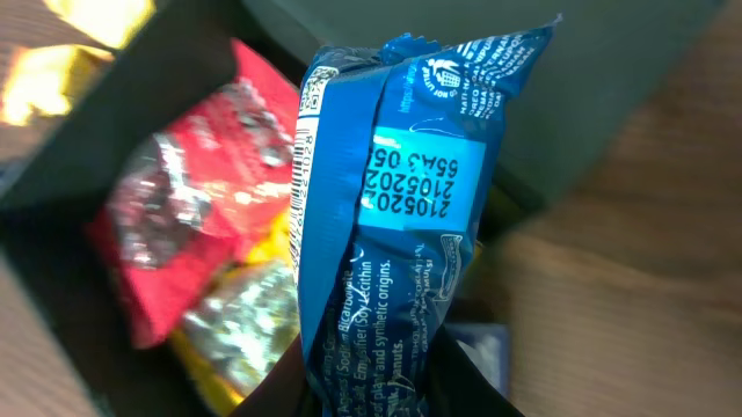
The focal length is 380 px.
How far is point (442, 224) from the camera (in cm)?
6.7
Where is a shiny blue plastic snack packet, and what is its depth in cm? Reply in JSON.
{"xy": [400, 123], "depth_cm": 6.3}
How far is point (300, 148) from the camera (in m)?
0.07
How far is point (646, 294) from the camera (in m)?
0.19
